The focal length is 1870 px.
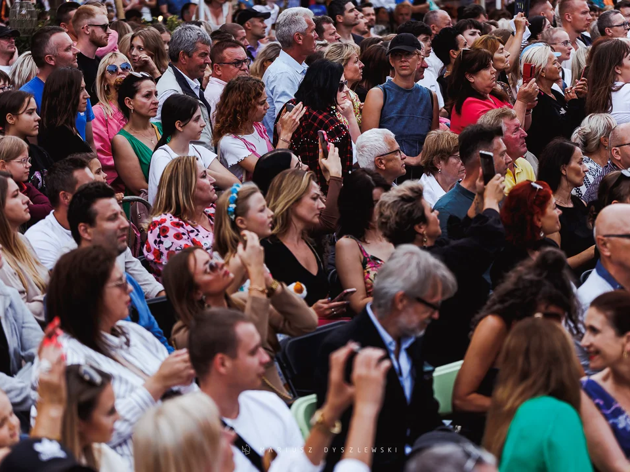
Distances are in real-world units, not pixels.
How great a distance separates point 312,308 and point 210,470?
4.59 meters

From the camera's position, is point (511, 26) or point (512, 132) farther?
point (511, 26)

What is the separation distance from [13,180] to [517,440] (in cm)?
423

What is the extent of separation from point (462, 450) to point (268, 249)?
586cm

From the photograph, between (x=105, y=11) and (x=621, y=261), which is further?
(x=105, y=11)

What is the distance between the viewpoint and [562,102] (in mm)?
16527

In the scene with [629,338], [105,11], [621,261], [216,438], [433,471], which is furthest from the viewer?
[105,11]

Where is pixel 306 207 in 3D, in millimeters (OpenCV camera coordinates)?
(-45, -157, 10305)

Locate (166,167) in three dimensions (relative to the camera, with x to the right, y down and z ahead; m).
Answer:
(-0.87, -0.40, 10.91)

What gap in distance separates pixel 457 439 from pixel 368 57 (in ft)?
35.4

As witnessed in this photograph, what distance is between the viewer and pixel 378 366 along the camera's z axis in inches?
216

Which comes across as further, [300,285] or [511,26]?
[511,26]

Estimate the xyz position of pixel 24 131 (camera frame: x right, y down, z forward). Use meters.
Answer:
(-1.82, -0.66, 11.71)

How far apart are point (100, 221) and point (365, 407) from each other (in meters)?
4.24

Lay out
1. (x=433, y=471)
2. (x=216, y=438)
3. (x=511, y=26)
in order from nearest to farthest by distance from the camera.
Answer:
(x=433, y=471) → (x=216, y=438) → (x=511, y=26)

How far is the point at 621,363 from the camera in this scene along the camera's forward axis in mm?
7353

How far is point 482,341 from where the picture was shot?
7760mm

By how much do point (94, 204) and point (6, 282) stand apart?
0.79 m

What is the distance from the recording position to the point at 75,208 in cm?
942

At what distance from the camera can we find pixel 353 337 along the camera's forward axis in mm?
7164

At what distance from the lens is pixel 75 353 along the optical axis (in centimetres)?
699

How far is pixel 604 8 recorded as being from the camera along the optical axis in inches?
1085

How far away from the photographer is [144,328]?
27.0 feet
